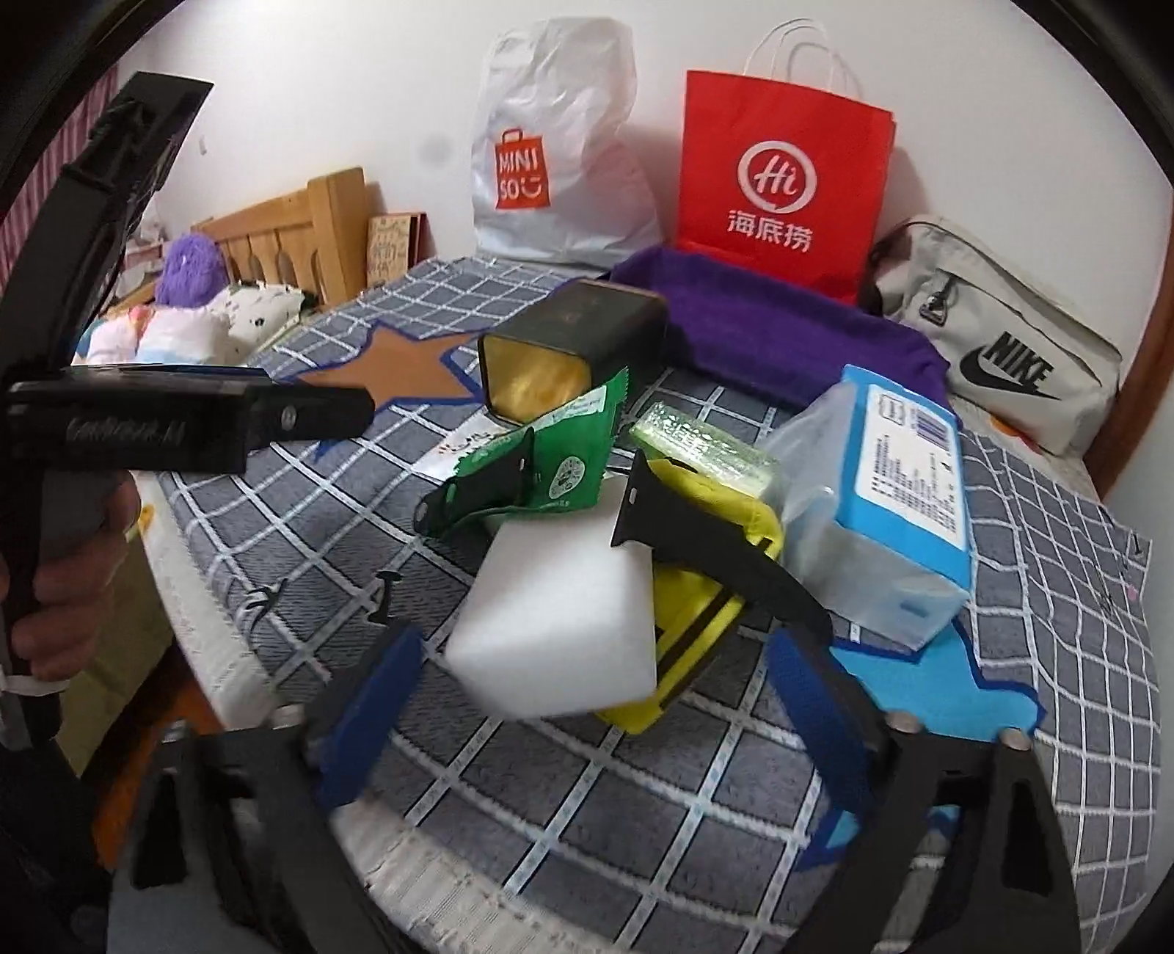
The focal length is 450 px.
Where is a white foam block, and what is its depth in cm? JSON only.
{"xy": [556, 630], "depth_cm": 10.3}
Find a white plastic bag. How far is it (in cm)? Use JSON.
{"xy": [560, 190], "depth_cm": 41.1}
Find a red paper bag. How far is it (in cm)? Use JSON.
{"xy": [784, 166], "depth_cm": 34.8}
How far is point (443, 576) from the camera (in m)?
0.203
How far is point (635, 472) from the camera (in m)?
0.131
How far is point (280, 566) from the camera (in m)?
0.193
